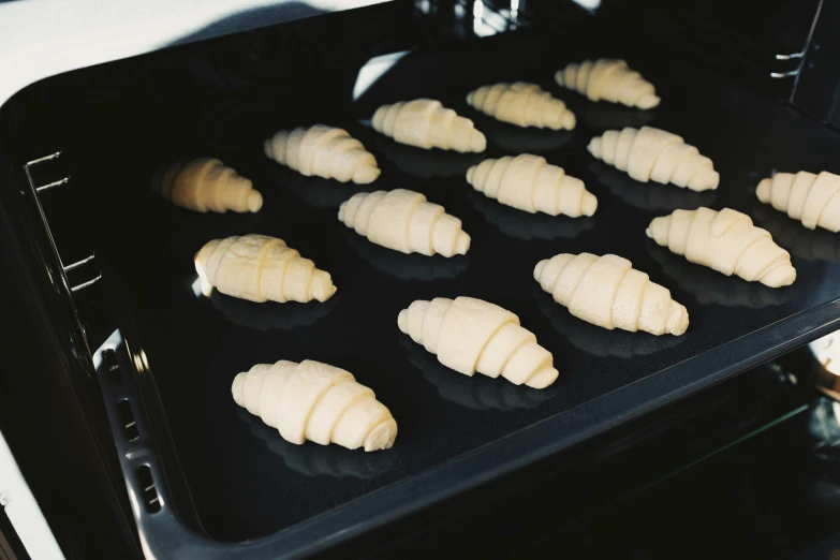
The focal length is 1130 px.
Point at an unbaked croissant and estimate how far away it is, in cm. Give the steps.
Position in the image: (314, 404)
Edge pixels: (235, 379), (396, 430)
Span in pixels = √((396 − 235)² + (430 − 379)²) = 169 px
Physical span ≈ 10.7 cm
Depth = focal length × physical span / span in pixels = 1130 × 10.7 / 169 = 71.5 cm
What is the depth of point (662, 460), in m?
0.790
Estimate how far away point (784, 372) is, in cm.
83.1
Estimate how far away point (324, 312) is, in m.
0.823
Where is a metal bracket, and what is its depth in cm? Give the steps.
Position in the image: (46, 224)
Edge pixels: (35, 159), (83, 289)
Span in pixels = √((83 − 35)² + (289 − 159)²) = 139 px
Physical span ≈ 9.7 cm
Depth = focal length × physical span / span in pixels = 1130 × 9.7 / 139 = 78.9 cm
